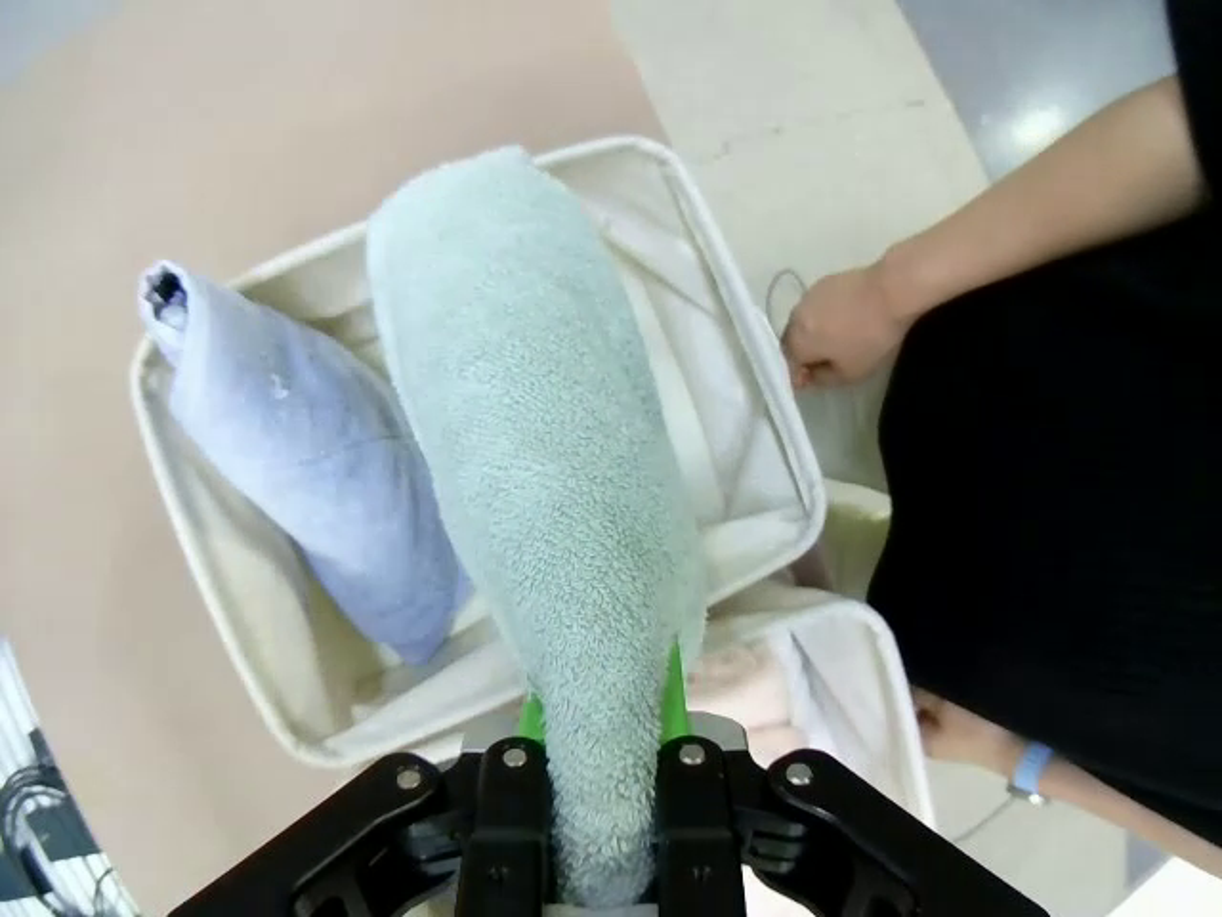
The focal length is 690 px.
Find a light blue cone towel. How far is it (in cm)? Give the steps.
Pixel: (510, 339)
Edges: (463, 559), (682, 487)
Apparent size = sqrt((682 - 463)**2 + (559 - 487)**2) = 231 px
Actual size ~ 4.9 cm
Depth = focal length * actual size / apparent size = 690 * 4.9 / 231 = 14.6 cm
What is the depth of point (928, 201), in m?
1.36
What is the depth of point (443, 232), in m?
0.16
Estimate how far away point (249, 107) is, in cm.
39.3
